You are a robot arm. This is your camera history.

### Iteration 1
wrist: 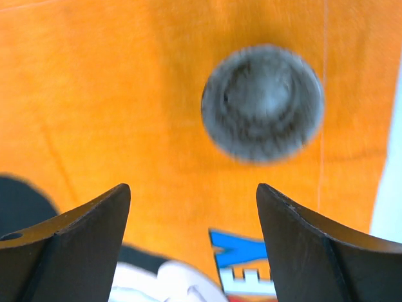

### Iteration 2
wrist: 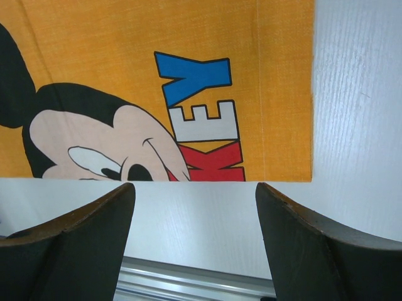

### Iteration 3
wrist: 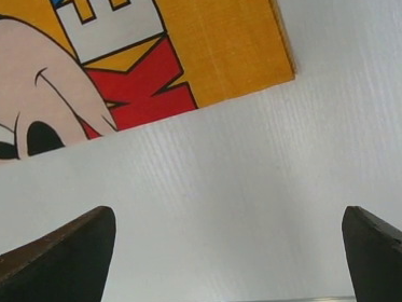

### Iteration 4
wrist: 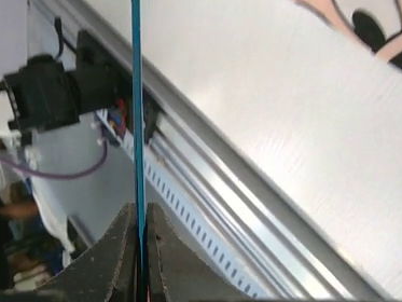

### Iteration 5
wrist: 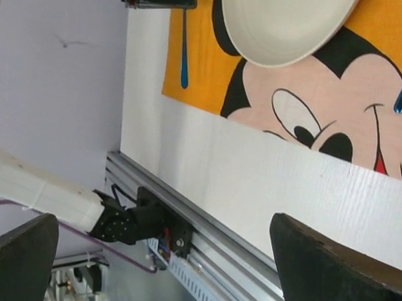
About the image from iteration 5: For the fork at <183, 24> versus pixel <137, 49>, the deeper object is pixel <137, 49>.
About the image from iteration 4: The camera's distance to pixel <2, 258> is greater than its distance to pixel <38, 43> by 238.7 cm.
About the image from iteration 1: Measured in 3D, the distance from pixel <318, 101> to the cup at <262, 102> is 3.9 cm.
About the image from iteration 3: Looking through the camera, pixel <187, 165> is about 31.0 cm away.
